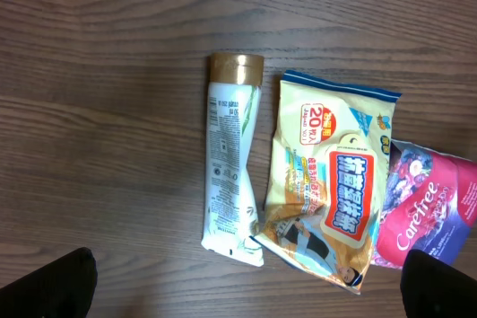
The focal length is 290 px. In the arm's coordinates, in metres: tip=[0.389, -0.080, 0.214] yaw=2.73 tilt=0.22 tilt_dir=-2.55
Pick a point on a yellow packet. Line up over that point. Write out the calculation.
Yellow packet: pixel (331, 140)
Spot straight below the gripper: (219, 147)
Error right in the image: about 0.106 m
Error up in the image: about 0.006 m
Image right, in the arm's axes = (cos(yaw), sin(yaw)) = (cos(2.73), sin(2.73)) = (-0.916, 0.400)
Image up, in the arm's axes = (-sin(yaw), cos(yaw)) = (-0.400, -0.916)
Move = error right * image right + error up * image up = 0.106 * (-0.916, 0.400) + 0.006 * (-0.400, -0.916) = (-0.099, 0.037) m
Target = tip + move = (0.389, -0.080) + (-0.099, 0.037) = (0.290, -0.043) m
Distance to move = sqrt((-0.099)^2 + 0.037^2) = 0.106 m
Lined up already (within 0.02 m)? 0.106 >= 0.02, so no
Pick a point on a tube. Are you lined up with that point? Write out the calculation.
Tube: pixel (231, 221)
Spot straight below the gripper: (219, 147)
Error right in the image: about 0.012 m
Error up in the image: about -0.075 m
Image right, in the arm's axes = (cos(yaw), sin(yaw)) = (cos(2.73), sin(2.73)) = (-0.916, 0.400)
Image up, in the arm's axes = (-sin(yaw), cos(yaw)) = (-0.400, -0.916)
Move = error right * image right + error up * image up = 0.012 * (-0.916, 0.400) + (-0.075) * (-0.400, -0.916) = (0.019, 0.073) m
Target = tip + move = (0.389, -0.080) + (0.019, 0.073) = (0.408, -0.007) m
Distance to move = sqrt(0.019^2 + 0.073^2) = 0.075 m
Lined up (within 0.02 m)? 0.075 >= 0.02, so no
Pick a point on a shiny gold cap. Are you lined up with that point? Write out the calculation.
Shiny gold cap: pixel (236, 67)
Spot straight below the gripper: (219, 147)
Error right in the image: about 0.014 m
Error up in the image: about 0.070 m
Image right, in the arm's axes = (cos(yaw), sin(yaw)) = (cos(2.73), sin(2.73)) = (-0.916, 0.400)
Image up, in the arm's axes = (-sin(yaw), cos(yaw)) = (-0.400, -0.916)
Move = error right * image right + error up * image up = 0.014 * (-0.916, 0.400) + 0.070 * (-0.400, -0.916) = (-0.041, -0.059) m
Target = tip + move = (0.389, -0.080) + (-0.041, -0.059) = (0.348, -0.139) m
Distance to move = sqrt((-0.041)^2 + (-0.059)^2) = 0.072 m
Lined up (within 0.02 m)? 0.072 >= 0.02, so no
